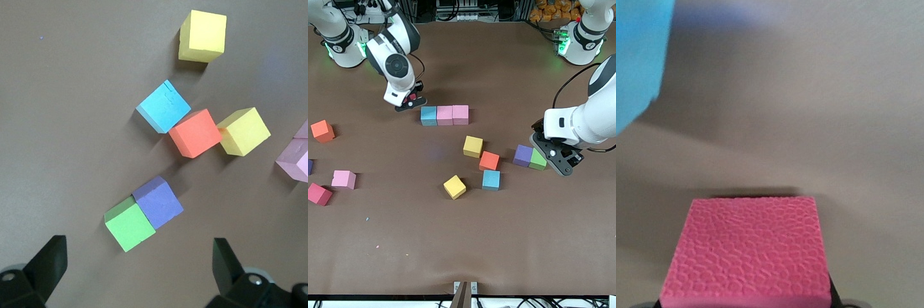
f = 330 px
Distance of the pink-red block near (748, 248) relative to the surface at (820, 269) (cm)? around 3.0 cm
What distance is the surface at (686, 169) from the camera at (cm)? around 16.8 cm
Determine whether the pink-red block near (748, 248) is positioned at a distance of less than 20 cm from the camera. yes
Where along the depth axis is the surface at (757, 105), counting from the camera (cm)? around 15.4 cm
How much distance separates the camera from the surface at (828, 248) (cm)? around 19.0 cm
Depth estimate for the surface at (806, 191), please. Report lengths in cm. around 17.4 cm
